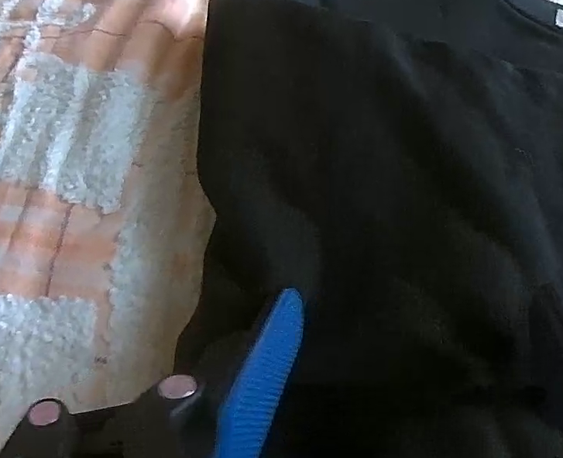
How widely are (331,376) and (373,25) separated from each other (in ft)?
0.450

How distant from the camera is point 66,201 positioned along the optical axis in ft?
0.570

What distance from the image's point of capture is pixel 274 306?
0.110 meters

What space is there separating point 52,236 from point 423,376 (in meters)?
0.138

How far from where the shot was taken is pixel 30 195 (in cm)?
17.6

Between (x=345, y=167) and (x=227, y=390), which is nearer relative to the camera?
(x=227, y=390)

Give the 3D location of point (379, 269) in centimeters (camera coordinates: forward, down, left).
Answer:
(13.0, 1.1, -2.7)

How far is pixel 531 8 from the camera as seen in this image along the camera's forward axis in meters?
0.205

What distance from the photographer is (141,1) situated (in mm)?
225

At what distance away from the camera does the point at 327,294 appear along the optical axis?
13.2 cm

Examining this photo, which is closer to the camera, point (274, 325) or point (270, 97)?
point (274, 325)

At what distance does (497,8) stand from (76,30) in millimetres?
220

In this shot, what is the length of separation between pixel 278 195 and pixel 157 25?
12.5cm

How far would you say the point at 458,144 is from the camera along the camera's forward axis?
0.148 meters

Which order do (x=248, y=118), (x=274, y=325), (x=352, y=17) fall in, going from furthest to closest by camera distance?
(x=352, y=17), (x=248, y=118), (x=274, y=325)

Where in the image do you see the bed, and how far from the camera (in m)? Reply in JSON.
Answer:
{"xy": [25, 119], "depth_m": 0.196}

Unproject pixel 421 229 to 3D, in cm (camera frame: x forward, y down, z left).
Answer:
(13.3, 0.0, -4.0)

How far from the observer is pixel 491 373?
11.6 cm
